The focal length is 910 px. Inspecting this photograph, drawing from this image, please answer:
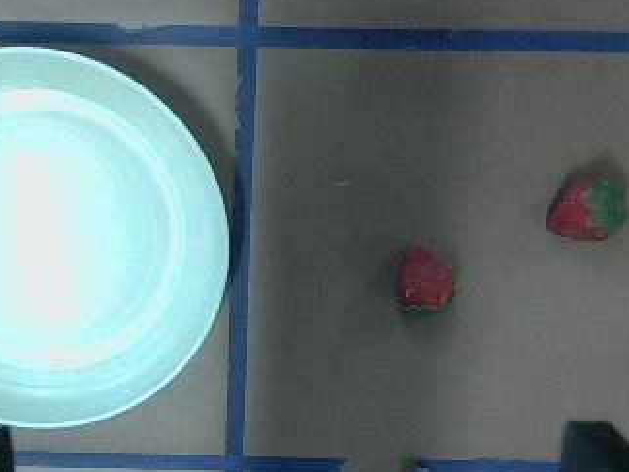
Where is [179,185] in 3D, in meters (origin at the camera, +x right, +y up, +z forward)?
(-0.067, 0.025, 0.448)

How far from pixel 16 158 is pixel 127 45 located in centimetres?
7.9

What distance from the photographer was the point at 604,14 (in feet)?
1.50

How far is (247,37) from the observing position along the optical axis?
0.45m

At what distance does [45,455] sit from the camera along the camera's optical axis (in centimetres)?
50.0

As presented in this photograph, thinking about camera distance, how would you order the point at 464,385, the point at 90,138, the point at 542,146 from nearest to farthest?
the point at 90,138 < the point at 542,146 < the point at 464,385

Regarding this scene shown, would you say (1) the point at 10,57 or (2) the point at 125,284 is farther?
(2) the point at 125,284

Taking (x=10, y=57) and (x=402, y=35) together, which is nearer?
(x=10, y=57)

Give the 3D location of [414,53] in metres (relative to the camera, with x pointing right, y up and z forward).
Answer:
(0.049, 0.090, 0.454)

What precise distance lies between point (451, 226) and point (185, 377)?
0.16 meters

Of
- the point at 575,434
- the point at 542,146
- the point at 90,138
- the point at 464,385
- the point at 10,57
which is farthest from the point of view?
the point at 464,385

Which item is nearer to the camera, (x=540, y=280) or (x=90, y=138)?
(x=90, y=138)

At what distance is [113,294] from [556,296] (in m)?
0.23

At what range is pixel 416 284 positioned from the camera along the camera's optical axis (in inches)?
18.22

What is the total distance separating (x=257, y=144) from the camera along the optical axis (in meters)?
0.46

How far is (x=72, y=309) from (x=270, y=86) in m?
0.16

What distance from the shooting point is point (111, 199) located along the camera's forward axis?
453mm

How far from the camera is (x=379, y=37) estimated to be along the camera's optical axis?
451mm

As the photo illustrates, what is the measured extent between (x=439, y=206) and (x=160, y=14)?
172mm

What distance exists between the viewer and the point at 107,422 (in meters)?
0.50

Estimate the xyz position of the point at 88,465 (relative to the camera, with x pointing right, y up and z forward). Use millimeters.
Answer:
(-128, -130, 504)

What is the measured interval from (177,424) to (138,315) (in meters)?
0.07

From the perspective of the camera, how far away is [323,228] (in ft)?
1.56
